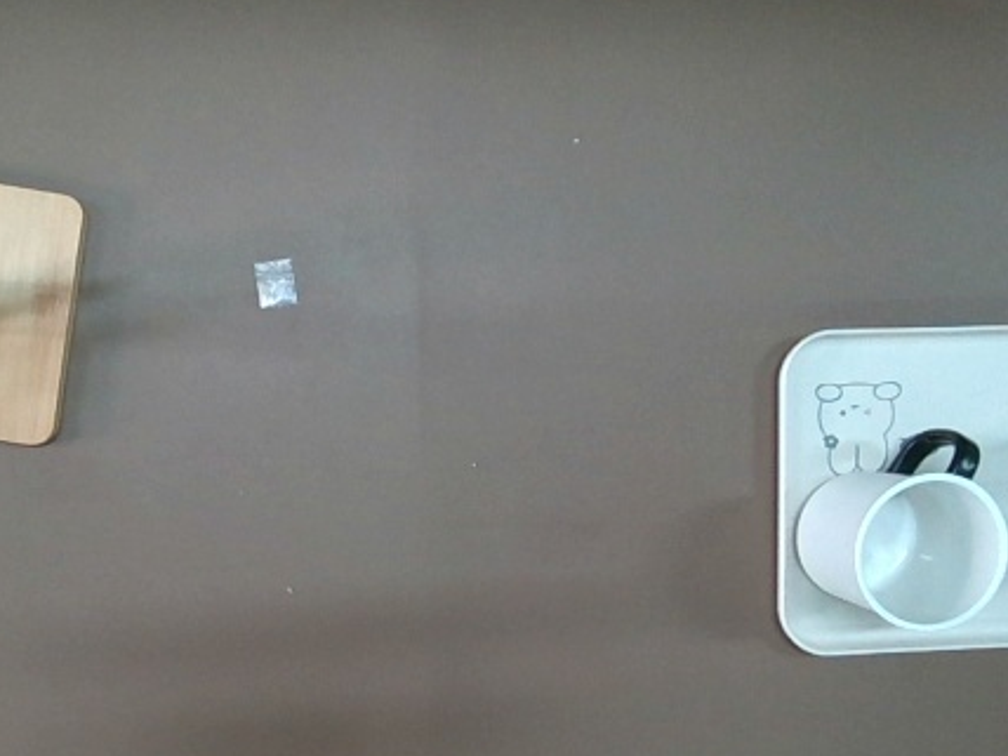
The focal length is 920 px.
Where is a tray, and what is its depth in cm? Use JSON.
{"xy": [992, 382], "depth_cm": 61.6}
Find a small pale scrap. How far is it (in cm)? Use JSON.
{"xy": [276, 276], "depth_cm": 59.3}
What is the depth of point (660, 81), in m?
0.594
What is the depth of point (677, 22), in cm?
59.1
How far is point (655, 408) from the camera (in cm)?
61.0
